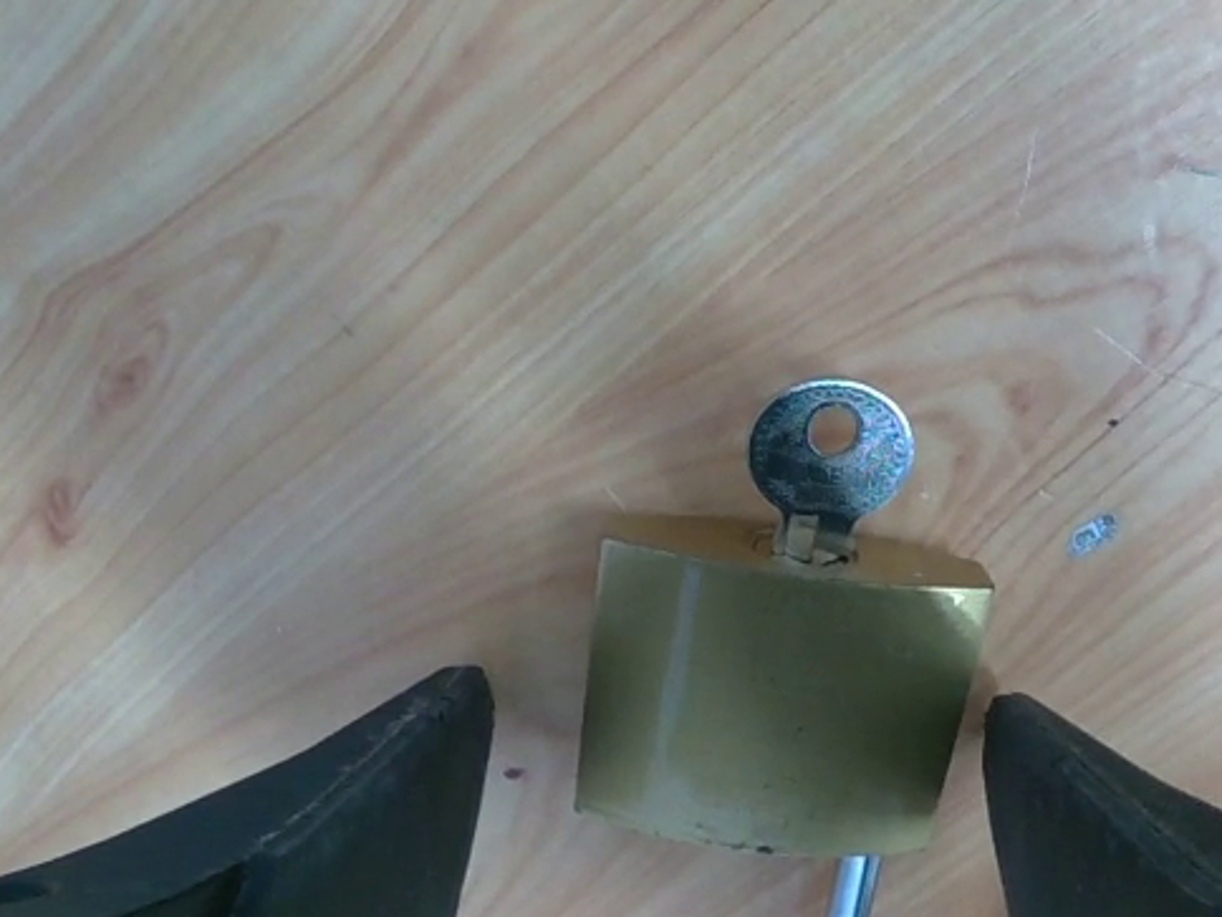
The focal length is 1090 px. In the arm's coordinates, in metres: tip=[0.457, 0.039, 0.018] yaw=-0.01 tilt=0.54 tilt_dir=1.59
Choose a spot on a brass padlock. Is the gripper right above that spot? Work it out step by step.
Brass padlock: at (788, 632)
Spot straight below the gripper: (733, 702)
Gap right in the picture ≈ 0.007 m
Gap up in the picture ≈ 0.017 m
Picture right, in the arm's axes = (cos(yaw), sin(yaw)) = (cos(-0.01), sin(-0.01)) = (1.000, -0.010)
Picture up, in the arm's axes = (-sin(yaw), cos(yaw)) = (0.010, 1.000)
Move = gap right × picture right + gap up × picture up = 0.007 × (1.000, -0.010) + 0.017 × (0.010, 1.000) = (0.007, 0.017) m
Target = tip + move = (0.457, 0.039) + (0.007, 0.017) = (0.464, 0.056) m
Distance to move = √(0.007² + 0.017²) = 0.018 m
Lined up (within 0.02 m)? 0.018 < 0.02, so yes
